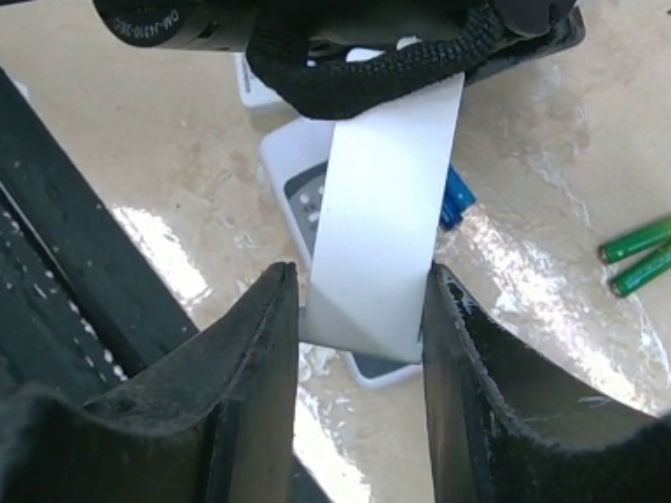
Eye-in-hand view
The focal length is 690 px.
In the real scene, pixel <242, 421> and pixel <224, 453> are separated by 0.8 cm, point to point.
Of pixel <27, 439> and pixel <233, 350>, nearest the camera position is pixel <27, 439>.
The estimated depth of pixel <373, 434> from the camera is 32.9 cm.
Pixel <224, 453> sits 6.5 cm from the camera.
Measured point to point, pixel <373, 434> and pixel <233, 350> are 24.5 cm apart.
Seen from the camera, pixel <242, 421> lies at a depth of 7.3 cm.
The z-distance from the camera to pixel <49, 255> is 35.5 cm.
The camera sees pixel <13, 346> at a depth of 34.8 cm.
